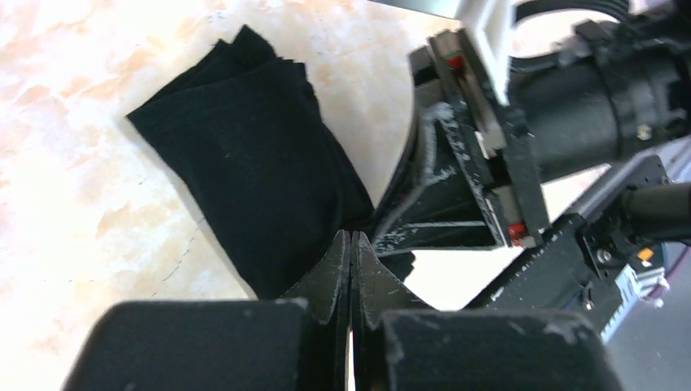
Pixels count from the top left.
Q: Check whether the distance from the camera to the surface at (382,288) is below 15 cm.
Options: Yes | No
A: Yes
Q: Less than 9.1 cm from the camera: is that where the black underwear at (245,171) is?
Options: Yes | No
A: No
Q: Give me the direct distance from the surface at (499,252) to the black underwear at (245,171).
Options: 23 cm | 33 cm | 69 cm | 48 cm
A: 23 cm
